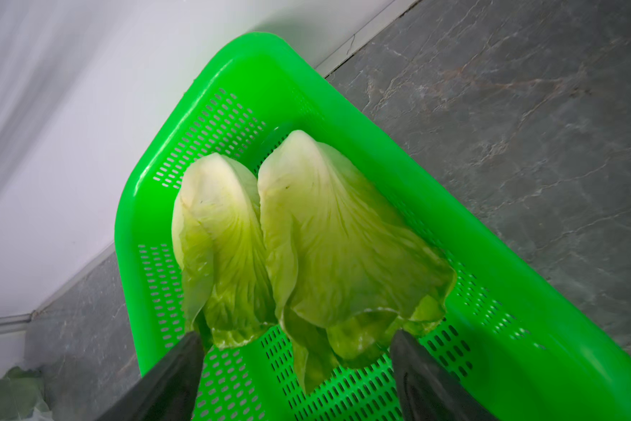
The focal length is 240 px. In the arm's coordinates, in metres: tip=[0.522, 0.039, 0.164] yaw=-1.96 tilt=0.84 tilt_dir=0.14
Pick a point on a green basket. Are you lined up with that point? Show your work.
Green basket: at (538, 364)
Where the gripper would land if lowered vertically: (376, 304)
Offset right in the picture ≈ 0.093 m
Offset up in the picture ≈ -0.018 m
Picture right, in the arm's axes = (cos(yaw), sin(yaw)) = (cos(-1.96), sin(-1.96)) = (-0.379, -0.925)
Picture up, in the arm's axes = (-sin(yaw), cos(yaw)) = (0.925, -0.379)
Move = offset right × picture right + offset up × picture up = 0.093 × (-0.379, -0.925) + (-0.018) × (0.925, -0.379) = (-0.052, -0.079) m
Goal = tip + move = (0.522, 0.039) + (-0.052, -0.079) = (0.470, -0.040) m
Distance to move = √((-0.052)² + (-0.079)²) = 0.095 m
Lined up (within 0.02 m)? 0.095 ≥ 0.02, so no
